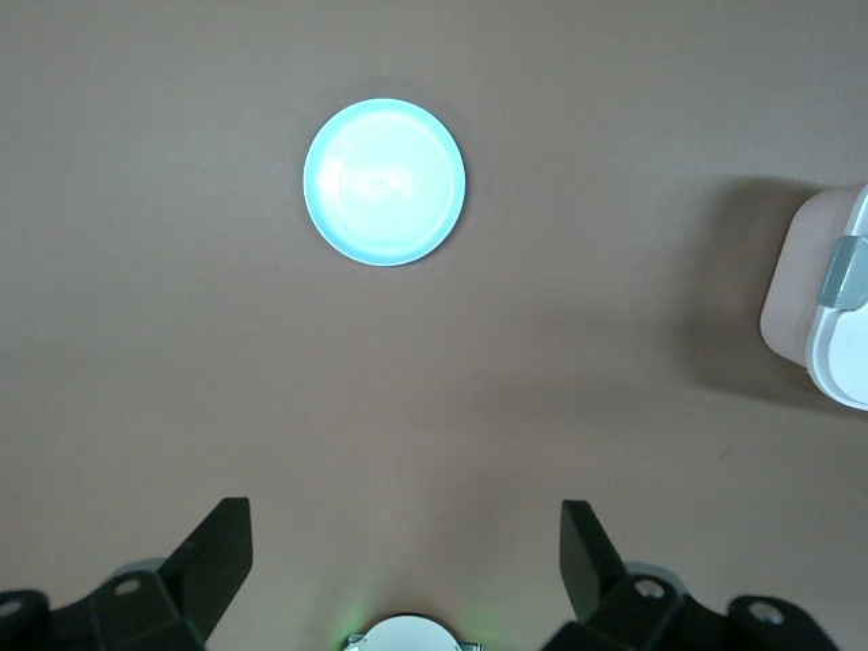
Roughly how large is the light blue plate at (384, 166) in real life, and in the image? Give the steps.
Physical size ≈ 18.4 cm
Edge pixels: (384, 99), (384, 265)
Apparent size = 265 - 99 = 166 px
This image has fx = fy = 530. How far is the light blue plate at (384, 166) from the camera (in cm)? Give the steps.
Depth = focal length · physical size / apparent size = 530 · 18.4 / 166 = 58.7 cm
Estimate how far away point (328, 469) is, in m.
0.69
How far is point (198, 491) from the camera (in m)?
0.70
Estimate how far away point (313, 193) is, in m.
0.60
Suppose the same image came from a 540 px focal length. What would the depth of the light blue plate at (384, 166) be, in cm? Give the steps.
Depth = focal length · physical size / apparent size = 540 · 18.4 / 166 = 59.9 cm
